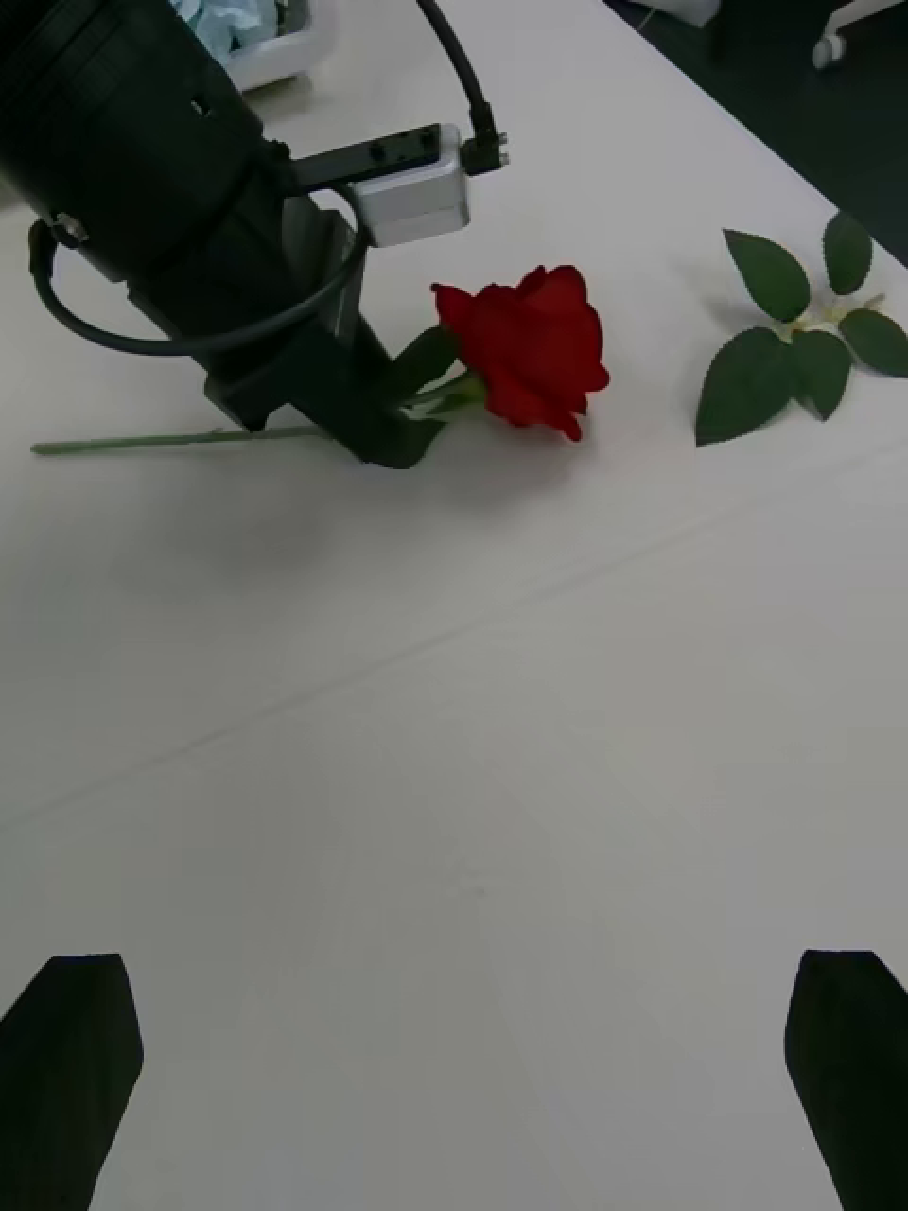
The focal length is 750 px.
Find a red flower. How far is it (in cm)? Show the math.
Position in the image: (543, 347)
Edges: (473, 369), (601, 346)
Size in pixels = √((601 − 473)² + (369 − 346)²) = 130 px
Physical size ≈ 6.2 cm
Depth = focal length × physical size / size in pixels = 750 × 6.2 / 130 = 35.8 cm
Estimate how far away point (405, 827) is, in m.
0.30
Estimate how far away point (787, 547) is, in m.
0.34
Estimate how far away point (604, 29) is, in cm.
55.6
